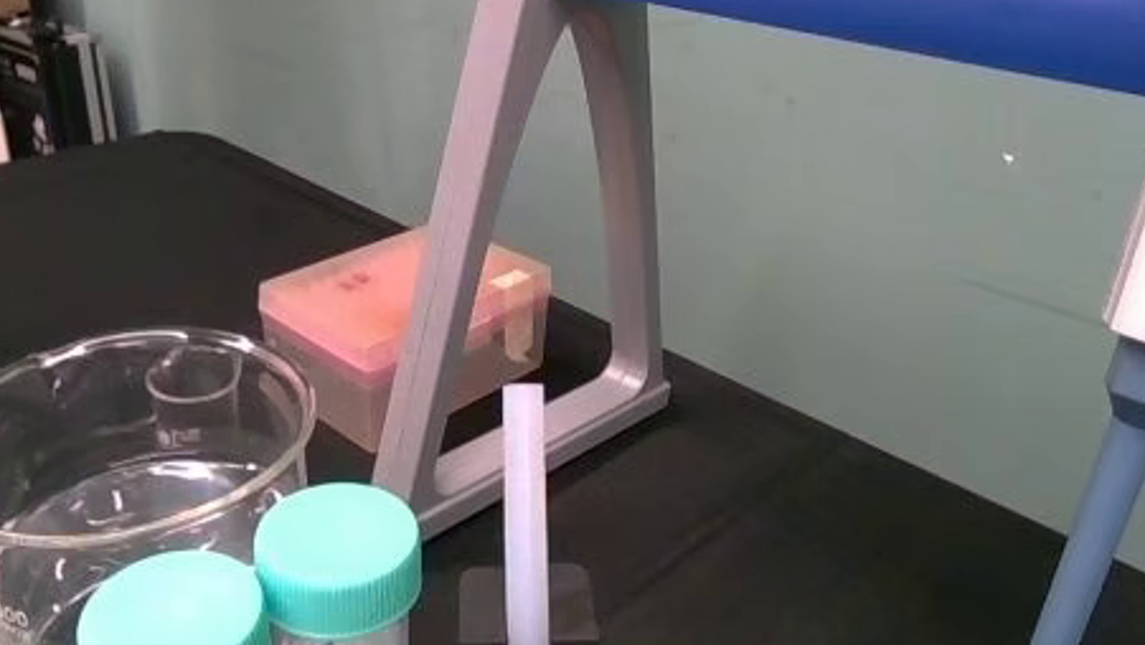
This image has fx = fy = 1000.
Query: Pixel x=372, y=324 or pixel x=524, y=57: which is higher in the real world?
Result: Of pixel x=372, y=324 and pixel x=524, y=57, pixel x=524, y=57 is higher.
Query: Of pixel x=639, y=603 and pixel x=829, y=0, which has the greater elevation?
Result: The one that's higher is pixel x=829, y=0.
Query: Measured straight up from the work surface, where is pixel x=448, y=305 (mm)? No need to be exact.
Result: Relative to the work surface, the height of pixel x=448, y=305 is 96 mm.
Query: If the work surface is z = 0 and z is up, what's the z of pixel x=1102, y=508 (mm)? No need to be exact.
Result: Measured up from the work surface, pixel x=1102, y=508 is at 129 mm.
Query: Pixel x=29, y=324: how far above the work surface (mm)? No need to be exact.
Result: Relative to the work surface, the height of pixel x=29, y=324 is 0 mm.
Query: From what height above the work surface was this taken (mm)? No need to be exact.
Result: The camera is 261 mm above the work surface.
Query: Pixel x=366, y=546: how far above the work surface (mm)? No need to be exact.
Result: Pixel x=366, y=546 is 124 mm above the work surface.
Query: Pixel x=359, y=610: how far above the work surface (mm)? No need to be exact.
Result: Pixel x=359, y=610 is 118 mm above the work surface.
